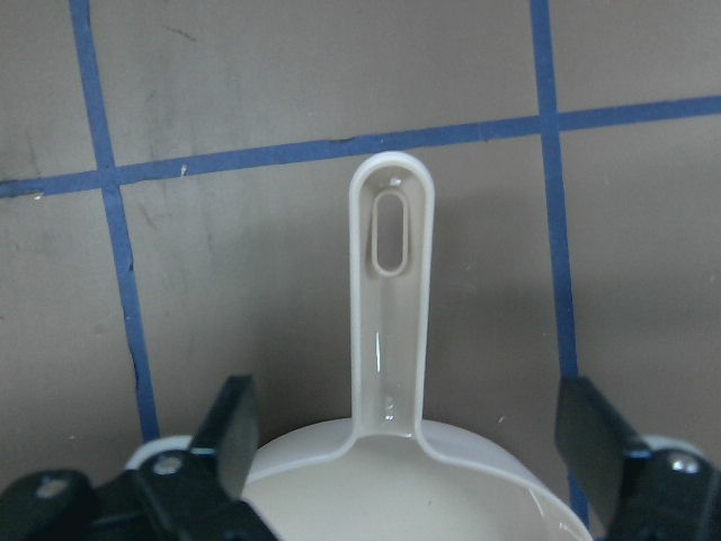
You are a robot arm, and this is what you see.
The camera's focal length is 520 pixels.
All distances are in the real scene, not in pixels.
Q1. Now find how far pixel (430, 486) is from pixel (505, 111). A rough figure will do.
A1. roughly 20 cm

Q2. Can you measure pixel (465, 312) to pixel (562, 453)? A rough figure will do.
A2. roughly 14 cm

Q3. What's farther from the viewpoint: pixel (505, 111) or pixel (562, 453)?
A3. pixel (505, 111)

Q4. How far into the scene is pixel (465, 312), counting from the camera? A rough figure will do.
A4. roughly 28 cm

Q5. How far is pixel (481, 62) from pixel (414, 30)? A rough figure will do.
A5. roughly 4 cm

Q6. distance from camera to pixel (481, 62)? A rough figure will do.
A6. roughly 27 cm

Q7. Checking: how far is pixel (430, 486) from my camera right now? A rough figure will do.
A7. roughly 28 cm

